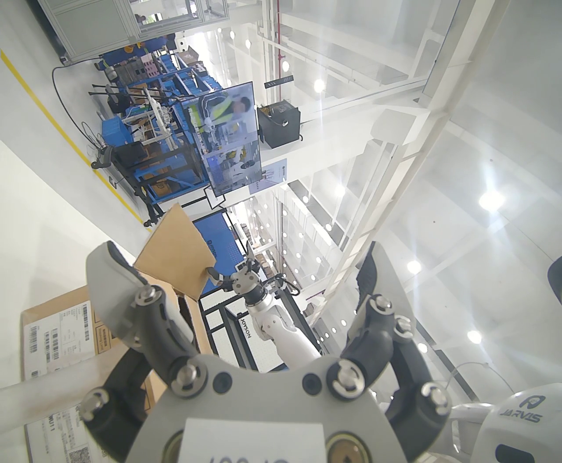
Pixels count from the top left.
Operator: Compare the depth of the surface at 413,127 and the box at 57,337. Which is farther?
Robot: the surface at 413,127
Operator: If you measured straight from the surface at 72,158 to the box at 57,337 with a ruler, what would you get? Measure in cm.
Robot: 215.3 centimeters
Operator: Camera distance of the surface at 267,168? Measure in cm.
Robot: 390.8 centimeters
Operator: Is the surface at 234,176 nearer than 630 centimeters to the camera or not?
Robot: yes
